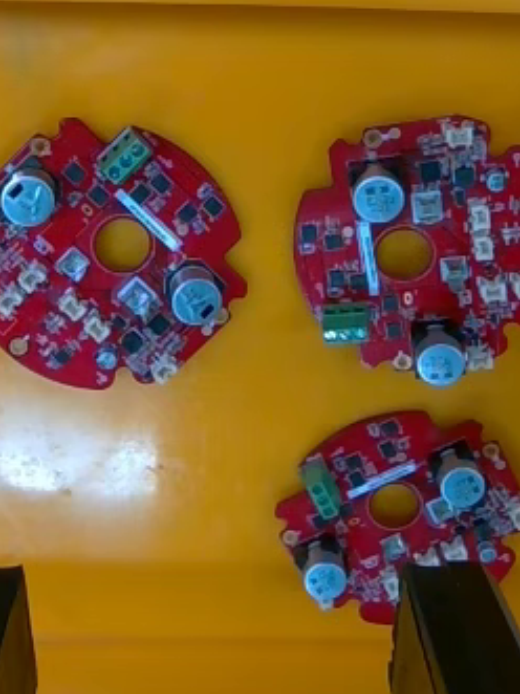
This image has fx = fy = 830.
> what is distance of the surface at [518, 237] to the camera
(in inches) Reply in plain English.
Relative to the camera, the surface at [518, 237] sits at a depth of 10.8 inches.
> So how far away from us is the surface at [474, 426] in this picture in inches? Reply in plain English.
The picture puts the surface at [474, 426] at a depth of 12.7 inches.
> Could you estimate how far the round red circuit boards @ [103, 254] is from the camera in inches? Reply in plain English.
Seen from the camera, the round red circuit boards @ [103, 254] lie at a depth of 10.9 inches.
> What is the depth value of the surface at [76, 183] in inches? Reply in plain English.
The surface at [76, 183] sits 10.3 inches from the camera.
> Determine whether the surface at [386, 353] or the surface at [160, 114] is closer to the camera. Reply in plain English.
Of the surface at [386, 353] and the surface at [160, 114], the camera is closer to the surface at [160, 114].
> ok so the surface at [474, 351] and the surface at [386, 644], which one is further away from the camera in this shot
Reply in plain English.
Seen from the camera, of the surface at [474, 351] and the surface at [386, 644] the further one is the surface at [386, 644].
